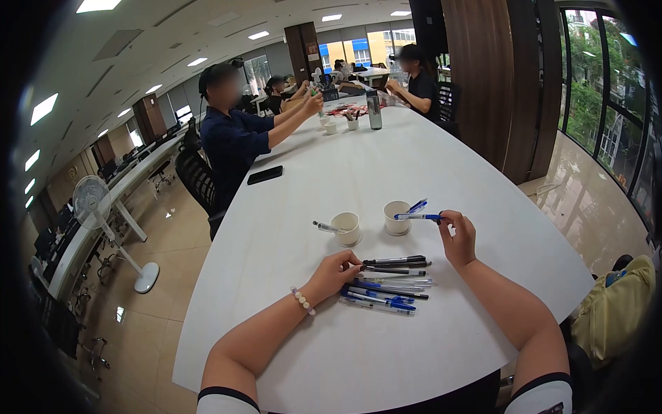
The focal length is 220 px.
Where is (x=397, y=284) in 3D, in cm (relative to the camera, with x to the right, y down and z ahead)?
(12.6, 15.2, 38.0)

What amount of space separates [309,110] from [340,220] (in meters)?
0.663

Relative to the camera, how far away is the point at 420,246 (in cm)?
44.5

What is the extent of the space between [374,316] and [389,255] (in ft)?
0.470

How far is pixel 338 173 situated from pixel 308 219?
0.241 m

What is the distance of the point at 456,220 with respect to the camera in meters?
0.326

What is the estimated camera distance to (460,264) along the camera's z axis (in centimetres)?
34.0

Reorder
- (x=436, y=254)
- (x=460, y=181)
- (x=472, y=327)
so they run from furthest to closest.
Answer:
(x=460, y=181) → (x=436, y=254) → (x=472, y=327)

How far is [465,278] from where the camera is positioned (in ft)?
1.078

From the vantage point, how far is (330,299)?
39.2 cm

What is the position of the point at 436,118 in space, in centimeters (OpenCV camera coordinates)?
(85.4, -71.0, 147.8)

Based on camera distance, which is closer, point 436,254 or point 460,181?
point 436,254

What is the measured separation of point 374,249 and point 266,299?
0.864ft

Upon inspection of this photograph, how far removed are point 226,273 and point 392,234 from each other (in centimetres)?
41.5

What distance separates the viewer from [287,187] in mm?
753

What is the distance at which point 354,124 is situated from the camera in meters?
1.094

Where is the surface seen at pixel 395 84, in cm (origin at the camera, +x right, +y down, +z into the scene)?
(44.2, -84.6, 125.9)

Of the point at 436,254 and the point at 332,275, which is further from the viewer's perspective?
the point at 436,254

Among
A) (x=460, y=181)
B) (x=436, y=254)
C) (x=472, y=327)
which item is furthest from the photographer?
(x=460, y=181)

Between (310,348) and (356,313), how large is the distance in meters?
0.107

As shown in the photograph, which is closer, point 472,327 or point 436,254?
point 472,327

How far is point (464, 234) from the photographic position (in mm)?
321

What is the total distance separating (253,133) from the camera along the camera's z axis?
0.886 meters
